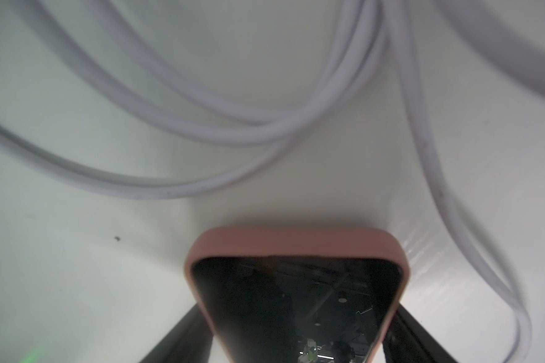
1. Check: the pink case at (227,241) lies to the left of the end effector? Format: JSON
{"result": true}
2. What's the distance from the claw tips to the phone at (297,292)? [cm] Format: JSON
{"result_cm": 2.7}
